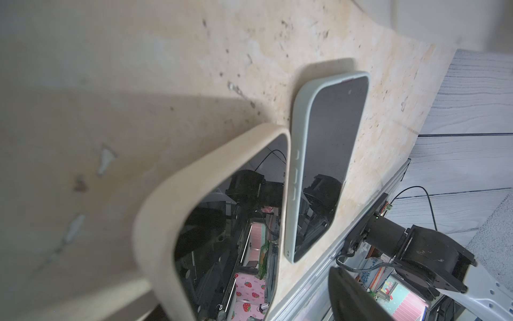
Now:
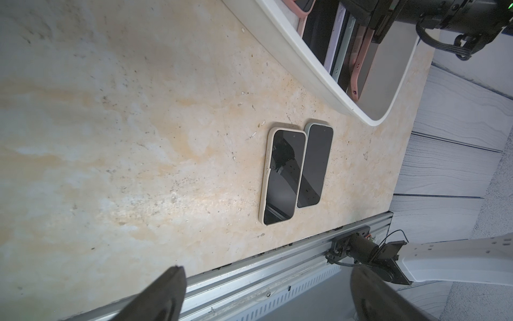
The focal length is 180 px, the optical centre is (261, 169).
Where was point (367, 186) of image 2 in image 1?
[393, 147]
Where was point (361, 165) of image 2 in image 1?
[394, 123]
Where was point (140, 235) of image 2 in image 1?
out of view
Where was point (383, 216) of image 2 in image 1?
[401, 169]
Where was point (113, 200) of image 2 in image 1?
out of view
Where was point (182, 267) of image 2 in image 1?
moved
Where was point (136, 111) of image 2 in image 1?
out of view
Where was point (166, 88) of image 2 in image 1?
out of view
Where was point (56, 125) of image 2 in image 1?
out of view
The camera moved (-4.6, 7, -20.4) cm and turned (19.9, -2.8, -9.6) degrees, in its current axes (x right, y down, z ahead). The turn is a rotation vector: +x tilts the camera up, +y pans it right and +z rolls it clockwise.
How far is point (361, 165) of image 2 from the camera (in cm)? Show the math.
Same point in image 1: (394, 123)
Lens distortion: small
With the camera's turn undone = (394, 123) rotated by (-19.9, 2.8, 9.6) degrees = (408, 210)
Parallax in x = 408 − 361 = 47 px
Pixels from centre = 408 − 261 = 147 px
Depth = (focal length × move right − pixels from centre × move ahead) ÷ parallax = (180 × (-4.6) − 147 × (-20.4)) ÷ 47 = (-828 − (-2998.8)) ÷ 47 = 2170.8 ÷ 47 = 46.2 cm
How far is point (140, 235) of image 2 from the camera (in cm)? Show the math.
Same point in image 1: out of view, so can't triangulate
Estimated depth ≈ 19.7 cm
